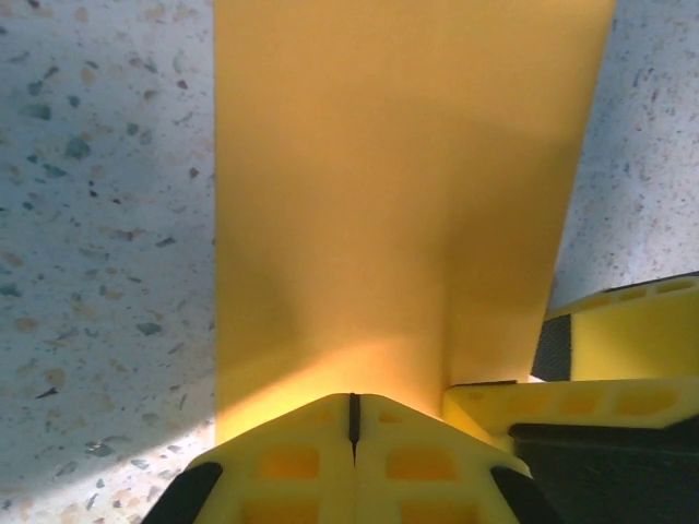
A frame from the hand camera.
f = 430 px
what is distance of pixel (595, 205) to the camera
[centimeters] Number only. 15.8
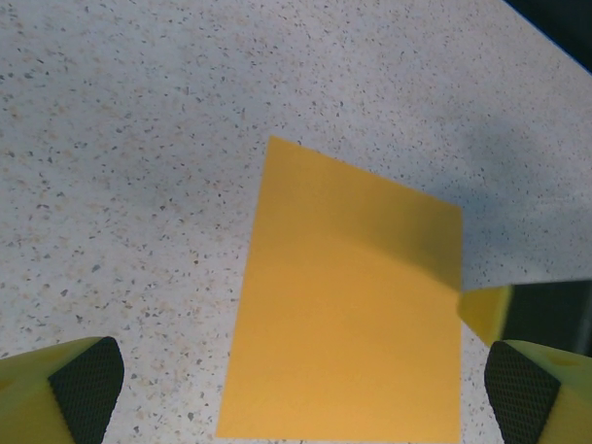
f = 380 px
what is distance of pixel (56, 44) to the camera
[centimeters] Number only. 21.8
